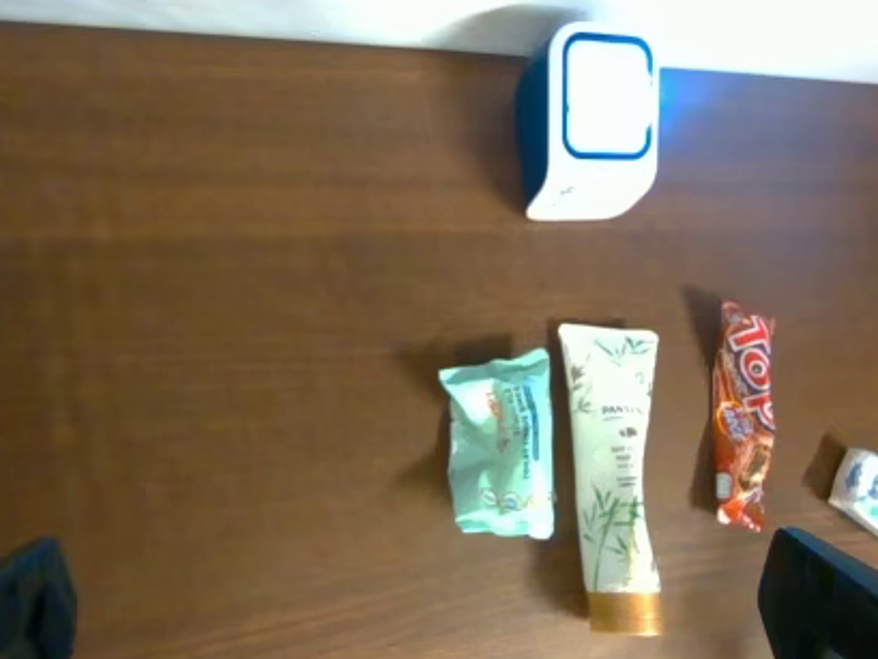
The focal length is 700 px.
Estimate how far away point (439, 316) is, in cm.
50.2
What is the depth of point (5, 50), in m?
0.453
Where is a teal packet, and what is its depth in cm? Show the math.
Location: (499, 389)
Edges: (494, 361), (501, 535)
Apparent size = sqrt((501 - 494)^2 + (535 - 361)^2) = 174 px
Real size: about 11.5 cm
Distance = focal length * real size / apparent size = 700 * 11.5 / 174 = 46.3 cm
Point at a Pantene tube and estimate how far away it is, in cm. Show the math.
Location: (608, 355)
Edges: (608, 329), (611, 631)
Apparent size = sqrt((611 - 608)^2 + (631 - 329)^2) = 302 px
Real size: about 21.0 cm
Distance = focal length * real size / apparent size = 700 * 21.0 / 302 = 48.7 cm
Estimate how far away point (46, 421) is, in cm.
41.5
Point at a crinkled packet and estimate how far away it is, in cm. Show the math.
Location: (743, 374)
Edges: (743, 312), (743, 526)
Apparent size = 526 - 312 = 214 px
Real size: about 16.4 cm
Distance = focal length * real size / apparent size = 700 * 16.4 / 214 = 53.6 cm
